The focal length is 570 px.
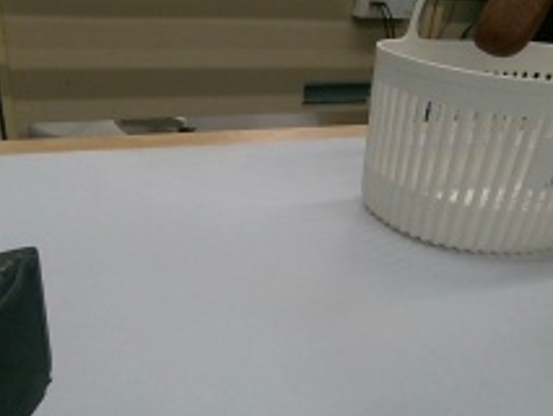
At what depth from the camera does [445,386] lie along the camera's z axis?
224 millimetres

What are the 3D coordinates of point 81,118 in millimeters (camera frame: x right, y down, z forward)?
(-498, -228, 1428)

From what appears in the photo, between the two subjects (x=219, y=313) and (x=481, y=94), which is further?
(x=481, y=94)

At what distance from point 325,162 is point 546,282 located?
192 mm

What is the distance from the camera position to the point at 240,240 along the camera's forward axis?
1.043 ft

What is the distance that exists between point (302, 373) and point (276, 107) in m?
1.455

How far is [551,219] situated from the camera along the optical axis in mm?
321

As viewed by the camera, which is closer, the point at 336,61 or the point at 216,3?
the point at 216,3

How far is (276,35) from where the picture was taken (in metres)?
1.535

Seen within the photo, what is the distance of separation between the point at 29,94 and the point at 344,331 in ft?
4.302

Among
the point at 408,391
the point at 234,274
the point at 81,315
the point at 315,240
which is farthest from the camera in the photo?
the point at 315,240

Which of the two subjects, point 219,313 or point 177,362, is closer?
point 177,362

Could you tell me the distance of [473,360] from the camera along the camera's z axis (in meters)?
0.240

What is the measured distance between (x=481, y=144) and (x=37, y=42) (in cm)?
125.8

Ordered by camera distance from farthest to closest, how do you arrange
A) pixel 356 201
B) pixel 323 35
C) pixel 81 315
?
1. pixel 323 35
2. pixel 356 201
3. pixel 81 315

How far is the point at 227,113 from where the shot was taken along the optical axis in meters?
1.582

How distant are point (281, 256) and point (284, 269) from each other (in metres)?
0.014

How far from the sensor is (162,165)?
0.412 metres

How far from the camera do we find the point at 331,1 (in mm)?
1550

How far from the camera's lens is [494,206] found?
31.0 cm

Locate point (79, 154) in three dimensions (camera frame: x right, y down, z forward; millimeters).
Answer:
(-148, -40, 418)

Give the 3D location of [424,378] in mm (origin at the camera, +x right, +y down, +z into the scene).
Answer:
(60, 69, 227)

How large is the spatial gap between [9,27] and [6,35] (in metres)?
0.019
